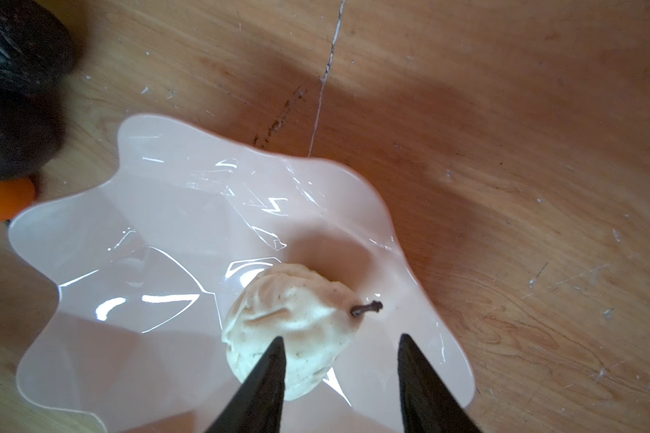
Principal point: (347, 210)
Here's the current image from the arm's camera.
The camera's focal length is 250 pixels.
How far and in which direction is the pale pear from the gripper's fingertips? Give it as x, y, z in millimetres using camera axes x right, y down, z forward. (-25, 0, 25)
